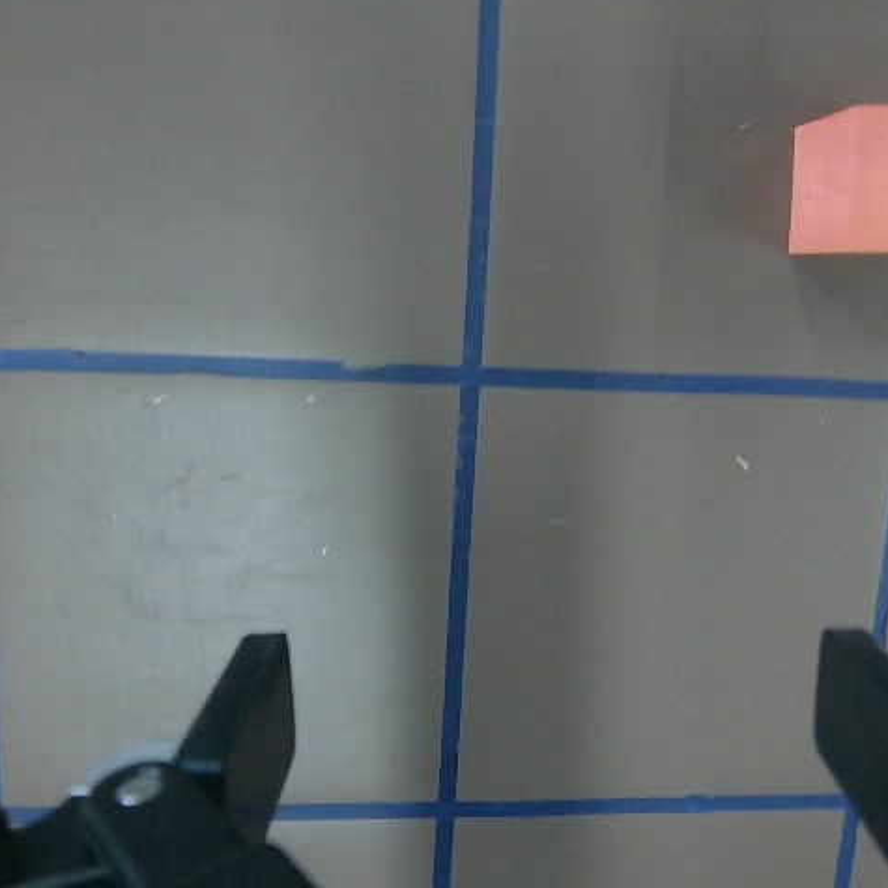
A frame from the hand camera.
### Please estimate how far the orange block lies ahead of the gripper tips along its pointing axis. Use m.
About 0.256 meters.

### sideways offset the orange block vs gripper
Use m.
Maybe 0.156 meters to the right.

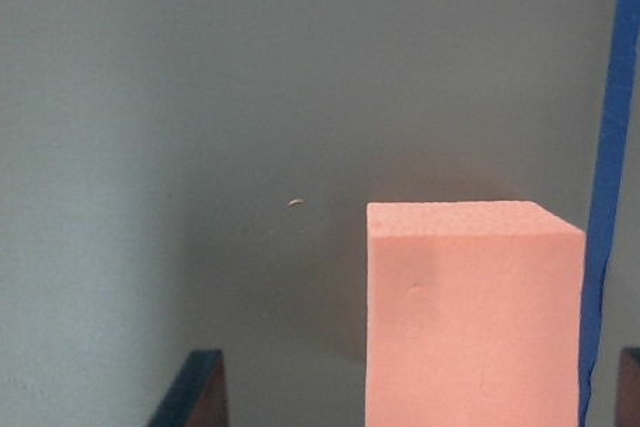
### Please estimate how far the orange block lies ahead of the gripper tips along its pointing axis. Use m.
About 0.024 meters.

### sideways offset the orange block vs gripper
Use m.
Maybe 0.016 meters to the right.

